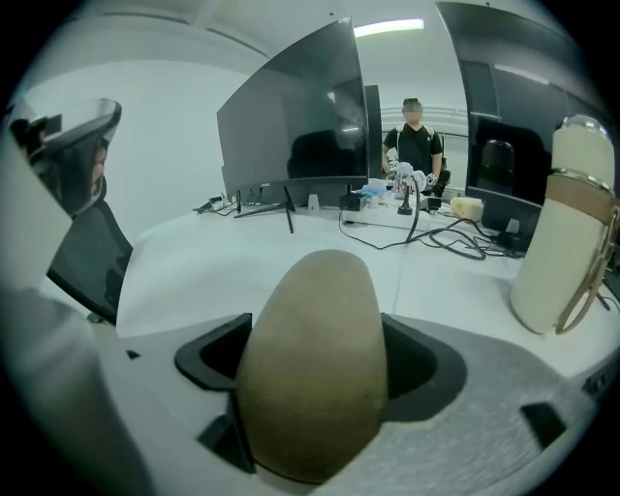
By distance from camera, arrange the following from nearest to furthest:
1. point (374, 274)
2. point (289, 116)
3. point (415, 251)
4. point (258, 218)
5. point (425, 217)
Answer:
point (374, 274)
point (415, 251)
point (289, 116)
point (425, 217)
point (258, 218)

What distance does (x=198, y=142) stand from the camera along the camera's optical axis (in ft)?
3.61

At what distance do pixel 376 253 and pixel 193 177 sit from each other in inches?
69.29

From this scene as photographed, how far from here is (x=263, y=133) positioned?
0.34 metres

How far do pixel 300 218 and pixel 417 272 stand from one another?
340 mm

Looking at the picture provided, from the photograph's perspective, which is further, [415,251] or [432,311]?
[415,251]

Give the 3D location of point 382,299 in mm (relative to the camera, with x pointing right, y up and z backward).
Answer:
(83, -64, -156)

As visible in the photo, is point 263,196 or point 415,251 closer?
point 415,251

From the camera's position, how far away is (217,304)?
0.525 feet

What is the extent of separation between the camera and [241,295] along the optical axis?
174mm

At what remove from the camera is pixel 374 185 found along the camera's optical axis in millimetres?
571

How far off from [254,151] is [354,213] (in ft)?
1.18

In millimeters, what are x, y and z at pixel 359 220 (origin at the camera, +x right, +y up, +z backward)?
(129, 67, -378)

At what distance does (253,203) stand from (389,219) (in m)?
0.66

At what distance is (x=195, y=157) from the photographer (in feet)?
3.70

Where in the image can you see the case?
[315,369]

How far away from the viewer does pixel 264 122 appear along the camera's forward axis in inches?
12.63

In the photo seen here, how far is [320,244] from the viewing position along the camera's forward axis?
288 millimetres
